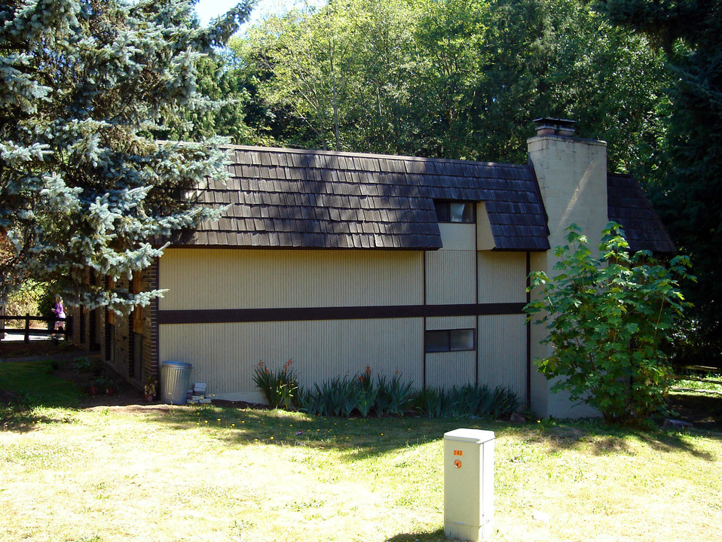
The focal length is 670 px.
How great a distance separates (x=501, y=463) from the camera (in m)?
8.95

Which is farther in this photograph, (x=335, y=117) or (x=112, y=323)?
(x=335, y=117)

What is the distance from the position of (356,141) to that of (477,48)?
7.23 m

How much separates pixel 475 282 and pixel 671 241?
5.22 meters

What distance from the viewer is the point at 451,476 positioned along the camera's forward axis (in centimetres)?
635

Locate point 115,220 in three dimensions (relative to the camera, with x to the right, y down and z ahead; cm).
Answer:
(-371, -77, 1011)

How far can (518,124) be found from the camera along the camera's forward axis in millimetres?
29266

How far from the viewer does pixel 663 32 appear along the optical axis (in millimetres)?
15977

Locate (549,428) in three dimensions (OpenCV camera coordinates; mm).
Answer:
(3090, 2584, 10953)

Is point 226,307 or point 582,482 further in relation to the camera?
point 226,307

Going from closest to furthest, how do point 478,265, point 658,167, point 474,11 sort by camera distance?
1. point 478,265
2. point 658,167
3. point 474,11

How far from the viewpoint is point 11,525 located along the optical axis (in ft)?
20.1

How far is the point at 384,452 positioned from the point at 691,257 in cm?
1216

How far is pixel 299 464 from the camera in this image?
8.71 metres

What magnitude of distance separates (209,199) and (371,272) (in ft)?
12.9

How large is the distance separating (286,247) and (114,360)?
657 cm

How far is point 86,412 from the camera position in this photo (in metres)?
10.8

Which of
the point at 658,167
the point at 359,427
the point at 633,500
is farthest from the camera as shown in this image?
the point at 658,167

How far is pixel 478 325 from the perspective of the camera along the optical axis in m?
15.6

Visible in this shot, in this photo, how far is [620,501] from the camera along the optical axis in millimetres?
7844

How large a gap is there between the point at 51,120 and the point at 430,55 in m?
24.6

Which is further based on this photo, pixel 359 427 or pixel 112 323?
pixel 112 323

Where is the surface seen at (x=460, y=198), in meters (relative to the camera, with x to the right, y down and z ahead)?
(2.22, -1.63, 14.96)
